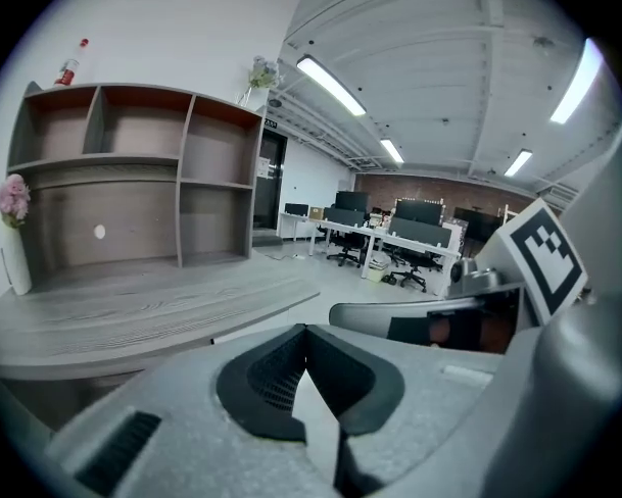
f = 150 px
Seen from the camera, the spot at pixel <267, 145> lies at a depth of 322 cm.
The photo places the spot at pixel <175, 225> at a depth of 45 cm.
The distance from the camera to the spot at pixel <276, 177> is 362 cm.
